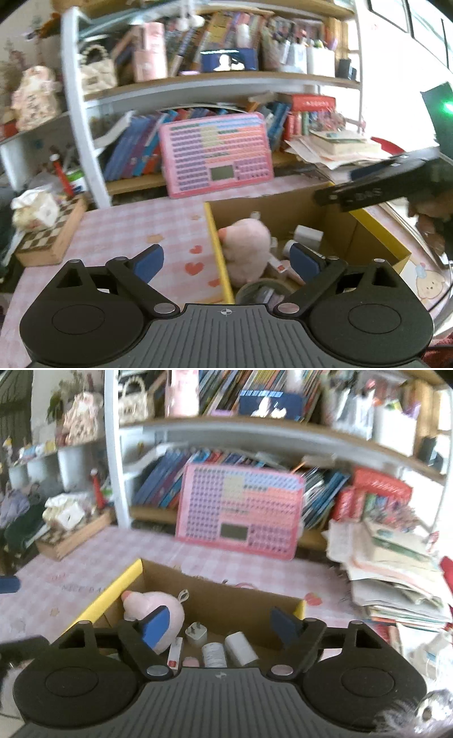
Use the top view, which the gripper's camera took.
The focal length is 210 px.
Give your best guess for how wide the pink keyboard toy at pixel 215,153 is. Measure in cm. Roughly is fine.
22cm
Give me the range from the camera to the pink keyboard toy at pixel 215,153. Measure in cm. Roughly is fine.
61cm
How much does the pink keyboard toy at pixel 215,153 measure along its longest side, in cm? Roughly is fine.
33cm
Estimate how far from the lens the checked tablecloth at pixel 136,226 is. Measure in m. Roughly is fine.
0.49m
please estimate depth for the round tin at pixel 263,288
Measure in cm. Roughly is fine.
28cm
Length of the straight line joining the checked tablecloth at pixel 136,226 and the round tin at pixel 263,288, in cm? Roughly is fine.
35cm
